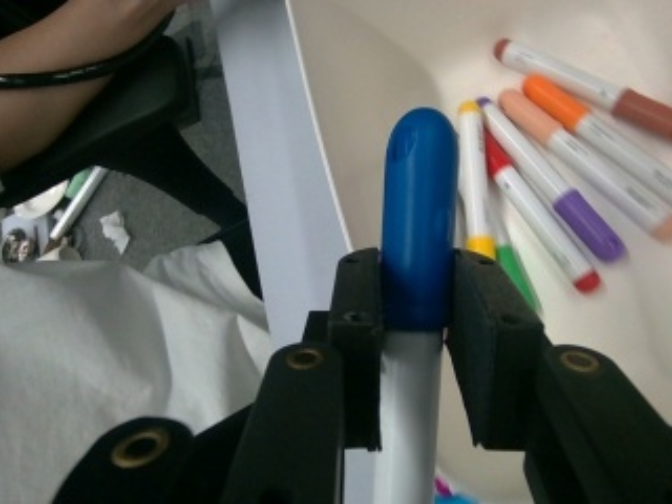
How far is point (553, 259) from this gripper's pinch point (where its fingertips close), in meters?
0.196

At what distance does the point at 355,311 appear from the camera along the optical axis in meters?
0.081

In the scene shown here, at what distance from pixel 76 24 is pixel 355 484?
1.348 feet

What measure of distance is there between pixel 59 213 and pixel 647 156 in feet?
5.316

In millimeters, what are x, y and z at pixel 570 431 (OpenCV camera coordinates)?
(31, 24, 57)

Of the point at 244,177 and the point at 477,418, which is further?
the point at 244,177

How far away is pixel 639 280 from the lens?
24.6 cm

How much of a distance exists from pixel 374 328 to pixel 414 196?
0.118 ft

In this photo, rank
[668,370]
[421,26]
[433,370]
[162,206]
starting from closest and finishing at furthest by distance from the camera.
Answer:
1. [433,370]
2. [668,370]
3. [421,26]
4. [162,206]

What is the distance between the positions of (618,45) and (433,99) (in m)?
0.119

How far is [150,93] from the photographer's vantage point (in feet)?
1.343

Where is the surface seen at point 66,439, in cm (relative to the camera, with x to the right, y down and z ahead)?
(-21.2, 14.8, 37.3)

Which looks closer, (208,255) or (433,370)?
(433,370)

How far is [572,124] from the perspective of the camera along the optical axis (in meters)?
0.266

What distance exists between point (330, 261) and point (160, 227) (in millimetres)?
1121

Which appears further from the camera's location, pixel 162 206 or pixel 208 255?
pixel 162 206

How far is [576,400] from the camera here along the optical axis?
5.9 centimetres

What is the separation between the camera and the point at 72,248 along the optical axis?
1.453 m

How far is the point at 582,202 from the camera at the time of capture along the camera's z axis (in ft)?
0.832

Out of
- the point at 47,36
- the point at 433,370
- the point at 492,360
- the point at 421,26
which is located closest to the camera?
the point at 492,360

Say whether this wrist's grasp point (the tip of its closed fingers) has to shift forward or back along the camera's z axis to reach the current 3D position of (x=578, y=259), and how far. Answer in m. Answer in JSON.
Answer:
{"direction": "forward", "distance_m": 0.141}

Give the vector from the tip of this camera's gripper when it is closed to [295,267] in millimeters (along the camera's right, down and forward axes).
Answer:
(-48, 6, 243)

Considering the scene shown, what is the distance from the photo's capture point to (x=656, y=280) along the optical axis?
0.796 ft

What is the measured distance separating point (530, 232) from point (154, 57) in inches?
13.88

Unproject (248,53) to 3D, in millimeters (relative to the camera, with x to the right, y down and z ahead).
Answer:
(-77, -177, 412)

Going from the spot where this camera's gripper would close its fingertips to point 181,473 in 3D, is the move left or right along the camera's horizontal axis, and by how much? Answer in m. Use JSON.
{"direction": "left", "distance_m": 0.035}

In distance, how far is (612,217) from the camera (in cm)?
25.6
